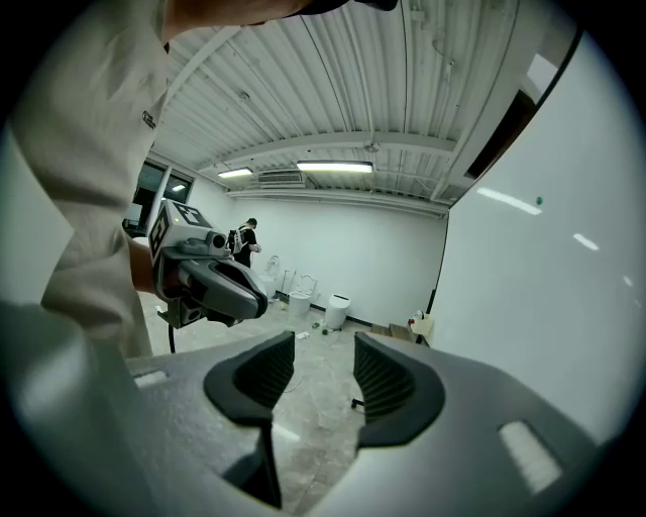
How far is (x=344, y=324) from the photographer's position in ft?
9.470

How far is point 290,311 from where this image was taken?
2788mm

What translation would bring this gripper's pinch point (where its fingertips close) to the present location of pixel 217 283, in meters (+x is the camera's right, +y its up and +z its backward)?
(-0.096, 0.030, -0.023)

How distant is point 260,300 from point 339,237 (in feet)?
10.747

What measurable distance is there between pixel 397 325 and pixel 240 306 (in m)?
3.313

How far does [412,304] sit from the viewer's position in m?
2.751

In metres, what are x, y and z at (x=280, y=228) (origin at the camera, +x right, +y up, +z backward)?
(-1.157, 0.827, -3.903)

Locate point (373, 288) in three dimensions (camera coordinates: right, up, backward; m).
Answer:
(1.035, -0.586, -3.032)

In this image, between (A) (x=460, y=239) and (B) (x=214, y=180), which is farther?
(B) (x=214, y=180)

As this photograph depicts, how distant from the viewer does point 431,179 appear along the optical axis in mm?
1830

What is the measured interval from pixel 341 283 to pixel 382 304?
0.958 meters

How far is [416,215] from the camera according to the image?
2.833 m

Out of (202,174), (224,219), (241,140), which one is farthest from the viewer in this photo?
(224,219)

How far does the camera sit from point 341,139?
1.694 metres

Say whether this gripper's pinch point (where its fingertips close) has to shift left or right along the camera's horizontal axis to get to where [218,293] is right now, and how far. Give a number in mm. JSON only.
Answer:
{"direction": "left", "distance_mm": 94}

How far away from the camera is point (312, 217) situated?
3.616 metres

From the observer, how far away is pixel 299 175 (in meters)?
2.886

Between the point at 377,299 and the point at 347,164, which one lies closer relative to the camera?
the point at 347,164

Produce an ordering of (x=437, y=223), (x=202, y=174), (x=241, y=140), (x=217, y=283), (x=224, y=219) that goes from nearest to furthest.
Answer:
(x=217, y=283), (x=241, y=140), (x=437, y=223), (x=202, y=174), (x=224, y=219)

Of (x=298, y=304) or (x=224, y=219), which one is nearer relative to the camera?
(x=298, y=304)

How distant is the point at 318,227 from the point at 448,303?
10.338ft

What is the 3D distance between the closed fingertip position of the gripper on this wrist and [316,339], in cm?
229.3

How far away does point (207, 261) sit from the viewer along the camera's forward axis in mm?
158

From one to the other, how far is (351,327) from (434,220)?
2.760 metres

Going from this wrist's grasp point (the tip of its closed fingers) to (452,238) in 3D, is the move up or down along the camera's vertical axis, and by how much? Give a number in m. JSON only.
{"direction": "up", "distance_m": 0.181}

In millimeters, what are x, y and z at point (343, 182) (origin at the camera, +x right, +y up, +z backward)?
(435, 1704, -3113)

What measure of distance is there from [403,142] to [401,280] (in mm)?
2383
